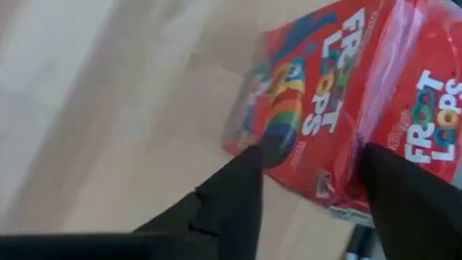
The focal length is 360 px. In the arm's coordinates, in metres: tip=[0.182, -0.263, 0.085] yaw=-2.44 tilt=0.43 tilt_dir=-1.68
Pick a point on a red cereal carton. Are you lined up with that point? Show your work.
Red cereal carton: pixel (358, 90)
Spot straight below the gripper: (311, 156)
Gap right in the picture ≈ 0.010 m
Gap up in the picture ≈ 0.020 m
Picture right, in the arm's axes = (cos(yaw), sin(yaw)) = (cos(-2.44), sin(-2.44)) = (-0.764, -0.645)
Picture up, in the arm's axes = (-sin(yaw), cos(yaw)) = (0.645, -0.764)
Move = gap right × picture right + gap up × picture up = 0.010 × (-0.764, -0.645) + 0.020 × (0.645, -0.764) = (0.005, -0.022) m
Target = tip + move = (0.182, -0.263) + (0.005, -0.022) = (0.187, -0.285) m
Length of the move = √(0.005² + (-0.022)²) = 0.023 m
Lined up (within 0.02 m)? 0.023 ≥ 0.02, so no
